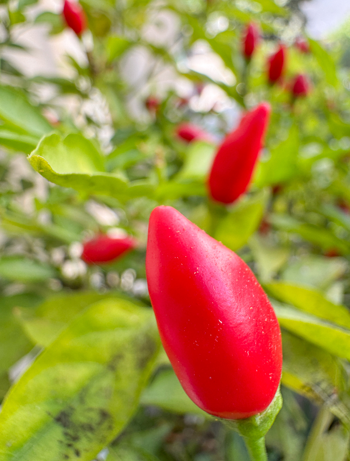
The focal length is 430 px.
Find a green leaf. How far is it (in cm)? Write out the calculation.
Location: (82, 168)
Opposite edges: (35, 149), (151, 194)
Apparent size = √((151 − 35)² + (194 − 149)²) = 124 px
Real size ≈ 2.8 cm
Depth = focal length × real size ÷ apparent size = 430 × 2.8 ÷ 124 = 9.7 cm
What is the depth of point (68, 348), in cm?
10.3
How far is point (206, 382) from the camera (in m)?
0.075
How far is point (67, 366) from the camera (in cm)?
10.1
